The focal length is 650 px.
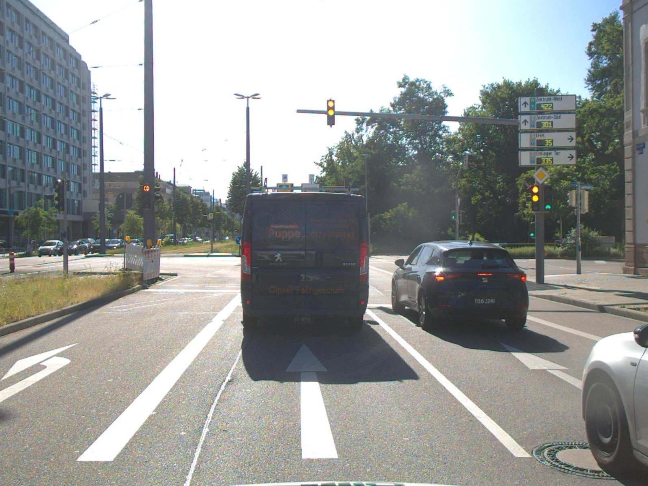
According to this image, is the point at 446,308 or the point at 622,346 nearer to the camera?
the point at 622,346

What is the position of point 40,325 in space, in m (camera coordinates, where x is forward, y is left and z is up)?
(11.08, 4.82, -1.33)

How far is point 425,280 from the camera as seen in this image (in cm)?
1104

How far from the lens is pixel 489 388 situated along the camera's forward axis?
22.1 feet

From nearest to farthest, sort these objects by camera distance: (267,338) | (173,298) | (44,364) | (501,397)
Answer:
(501,397)
(44,364)
(267,338)
(173,298)

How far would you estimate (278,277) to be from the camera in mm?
10266

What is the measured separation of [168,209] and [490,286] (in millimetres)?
72385

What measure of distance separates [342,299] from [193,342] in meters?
2.37

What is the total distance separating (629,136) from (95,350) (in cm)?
2116

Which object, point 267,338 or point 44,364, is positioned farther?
point 267,338

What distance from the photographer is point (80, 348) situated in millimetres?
8829

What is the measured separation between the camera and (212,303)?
49.1 feet

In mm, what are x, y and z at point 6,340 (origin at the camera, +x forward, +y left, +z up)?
(9491, 4623, -1358)

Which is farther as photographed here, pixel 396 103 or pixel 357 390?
pixel 396 103

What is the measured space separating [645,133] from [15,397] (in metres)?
22.2

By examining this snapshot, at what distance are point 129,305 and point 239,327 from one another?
457 centimetres

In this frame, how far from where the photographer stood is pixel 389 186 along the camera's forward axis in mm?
65646

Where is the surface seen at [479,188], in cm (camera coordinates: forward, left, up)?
(7635, -1816, 606)

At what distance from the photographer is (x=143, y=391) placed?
21.2ft

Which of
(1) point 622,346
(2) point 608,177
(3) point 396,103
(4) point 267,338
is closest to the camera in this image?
(1) point 622,346

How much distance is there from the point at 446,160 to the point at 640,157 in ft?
175

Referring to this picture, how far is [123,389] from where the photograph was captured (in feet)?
21.5

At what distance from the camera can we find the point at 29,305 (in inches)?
490
